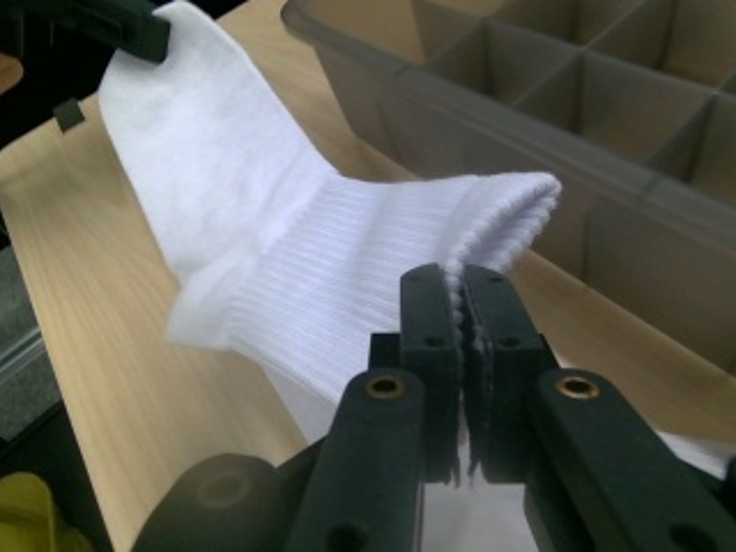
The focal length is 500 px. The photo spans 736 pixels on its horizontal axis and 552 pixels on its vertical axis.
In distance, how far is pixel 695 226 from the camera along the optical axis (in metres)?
0.116

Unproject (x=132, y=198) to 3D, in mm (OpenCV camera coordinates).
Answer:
(-150, -49, 331)

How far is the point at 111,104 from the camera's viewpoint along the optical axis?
289 mm

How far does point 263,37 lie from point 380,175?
21.5cm

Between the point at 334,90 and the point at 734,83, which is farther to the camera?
the point at 334,90

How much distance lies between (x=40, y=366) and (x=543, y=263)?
4.343 feet

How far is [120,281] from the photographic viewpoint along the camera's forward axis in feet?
0.945

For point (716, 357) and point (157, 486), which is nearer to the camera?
point (716, 357)

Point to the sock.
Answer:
[300,277]

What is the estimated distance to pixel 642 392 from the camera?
168 mm

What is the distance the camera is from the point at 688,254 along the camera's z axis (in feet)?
0.438

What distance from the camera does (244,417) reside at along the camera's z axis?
0.699ft

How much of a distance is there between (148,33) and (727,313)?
0.931 feet

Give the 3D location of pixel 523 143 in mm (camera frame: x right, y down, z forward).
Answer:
(47, -40, 147)

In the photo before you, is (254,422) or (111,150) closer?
(254,422)

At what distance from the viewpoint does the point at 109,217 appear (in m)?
0.328

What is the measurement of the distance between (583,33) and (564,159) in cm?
19.8

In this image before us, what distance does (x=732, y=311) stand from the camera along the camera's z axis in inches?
5.37
